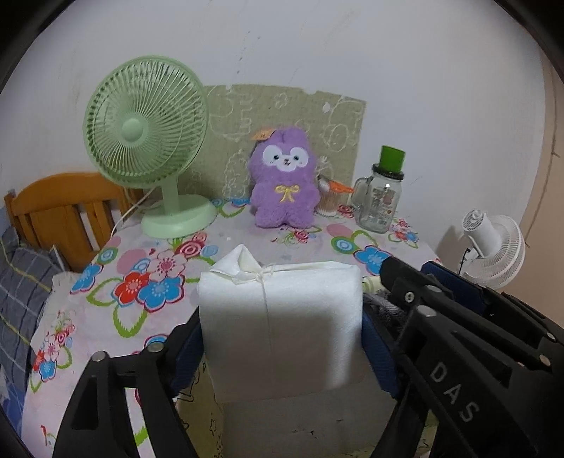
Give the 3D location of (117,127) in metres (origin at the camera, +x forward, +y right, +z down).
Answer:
(0.203, -0.236, -0.169)

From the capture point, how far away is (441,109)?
1.325 ft

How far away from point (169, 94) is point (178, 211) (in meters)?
0.250

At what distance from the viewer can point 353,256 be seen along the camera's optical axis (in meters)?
0.375

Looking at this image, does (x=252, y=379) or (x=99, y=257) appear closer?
(x=252, y=379)

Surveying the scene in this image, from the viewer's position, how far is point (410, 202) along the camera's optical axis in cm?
57.9

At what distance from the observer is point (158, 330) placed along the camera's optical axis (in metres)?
0.217

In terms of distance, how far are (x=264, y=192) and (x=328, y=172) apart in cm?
20.7

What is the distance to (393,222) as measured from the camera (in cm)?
50.6

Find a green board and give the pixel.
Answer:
(335, 116)

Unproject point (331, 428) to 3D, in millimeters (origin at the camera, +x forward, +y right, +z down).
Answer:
(127, 39, 148)

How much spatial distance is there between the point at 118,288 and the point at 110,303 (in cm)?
3.3

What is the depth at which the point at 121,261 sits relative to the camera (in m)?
0.304

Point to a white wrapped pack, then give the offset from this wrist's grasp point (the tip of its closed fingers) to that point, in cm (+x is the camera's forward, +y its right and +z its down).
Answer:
(282, 317), offset (-3.7, -0.1, -0.3)

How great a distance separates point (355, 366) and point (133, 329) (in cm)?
25.6

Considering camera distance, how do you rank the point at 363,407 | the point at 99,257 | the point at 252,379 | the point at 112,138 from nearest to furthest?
the point at 252,379, the point at 363,407, the point at 112,138, the point at 99,257

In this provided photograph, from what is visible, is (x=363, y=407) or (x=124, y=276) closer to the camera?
(x=363, y=407)

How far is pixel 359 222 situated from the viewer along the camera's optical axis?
1.531 ft

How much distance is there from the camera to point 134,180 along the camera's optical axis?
0.899ft
